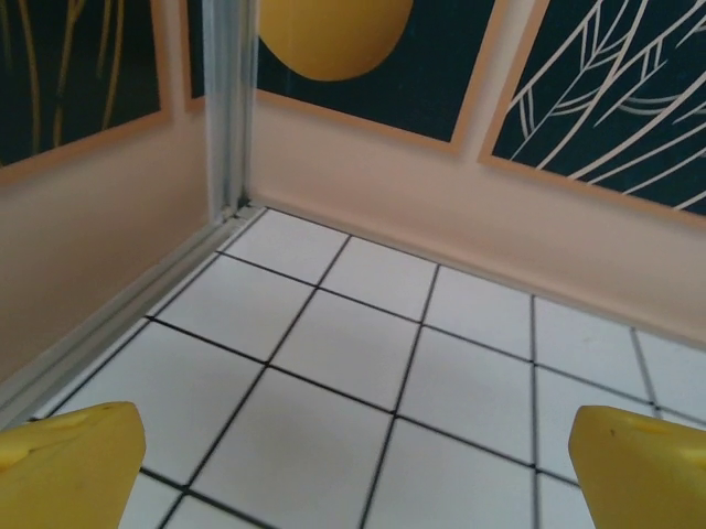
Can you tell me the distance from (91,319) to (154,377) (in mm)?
78

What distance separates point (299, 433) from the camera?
28.5cm

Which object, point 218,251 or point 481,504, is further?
point 218,251

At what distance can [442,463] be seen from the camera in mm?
284

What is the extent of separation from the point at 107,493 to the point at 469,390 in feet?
0.97

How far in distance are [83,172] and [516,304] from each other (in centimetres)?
39.5

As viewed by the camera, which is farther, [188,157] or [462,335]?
[188,157]

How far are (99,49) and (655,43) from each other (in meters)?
0.42

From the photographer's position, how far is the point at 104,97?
0.33m

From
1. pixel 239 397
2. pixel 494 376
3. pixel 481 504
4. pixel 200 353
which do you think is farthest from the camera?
pixel 494 376

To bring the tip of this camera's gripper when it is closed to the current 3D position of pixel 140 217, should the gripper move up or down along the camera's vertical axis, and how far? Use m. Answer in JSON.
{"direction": "up", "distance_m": 0.079}

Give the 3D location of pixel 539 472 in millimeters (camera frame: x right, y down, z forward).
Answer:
(127, 138, 291)

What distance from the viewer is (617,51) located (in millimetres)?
353

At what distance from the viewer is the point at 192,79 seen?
41.8 centimetres

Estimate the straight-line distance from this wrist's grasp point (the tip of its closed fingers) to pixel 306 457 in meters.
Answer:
0.20

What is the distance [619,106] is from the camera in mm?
373

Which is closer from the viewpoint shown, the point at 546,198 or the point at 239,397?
the point at 239,397

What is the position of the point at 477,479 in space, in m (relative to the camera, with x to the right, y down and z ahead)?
(0.081, 0.137, 0.279)

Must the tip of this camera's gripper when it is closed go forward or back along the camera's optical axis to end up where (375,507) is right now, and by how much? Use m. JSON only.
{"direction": "forward", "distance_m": 0.161}

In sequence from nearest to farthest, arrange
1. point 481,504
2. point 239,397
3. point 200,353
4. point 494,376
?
point 481,504, point 239,397, point 200,353, point 494,376

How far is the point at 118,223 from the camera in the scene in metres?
0.37

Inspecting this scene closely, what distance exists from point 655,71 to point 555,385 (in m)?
0.27

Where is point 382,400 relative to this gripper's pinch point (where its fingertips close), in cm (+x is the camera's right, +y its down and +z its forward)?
(2.1, 6.3, 22.2)

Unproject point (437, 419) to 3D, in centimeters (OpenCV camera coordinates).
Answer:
(6.2, 10.9, 31.1)

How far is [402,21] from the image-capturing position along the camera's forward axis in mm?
393

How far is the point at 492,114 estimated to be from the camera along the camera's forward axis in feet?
1.34

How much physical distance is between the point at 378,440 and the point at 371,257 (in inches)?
8.14
